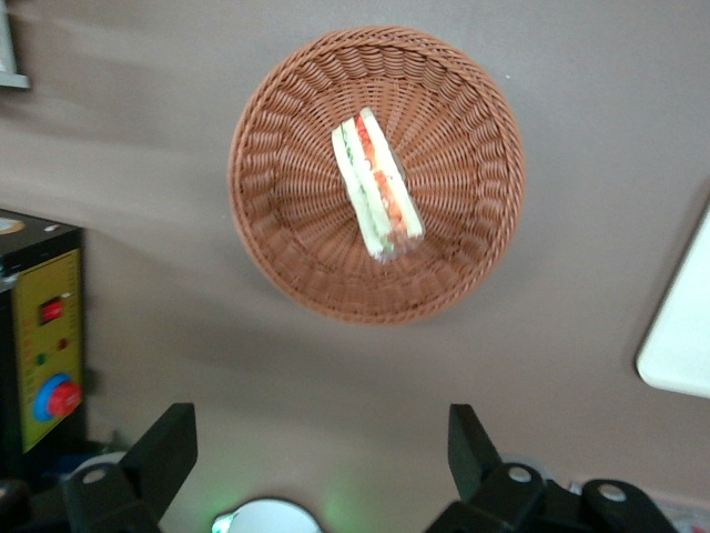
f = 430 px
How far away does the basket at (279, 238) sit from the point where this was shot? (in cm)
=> 48.2cm
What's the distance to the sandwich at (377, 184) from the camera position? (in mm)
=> 383mm
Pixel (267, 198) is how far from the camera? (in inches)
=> 18.5in
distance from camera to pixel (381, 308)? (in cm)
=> 48.0cm
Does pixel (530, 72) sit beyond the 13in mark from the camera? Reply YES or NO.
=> YES
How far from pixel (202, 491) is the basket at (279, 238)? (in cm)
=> 43.2cm
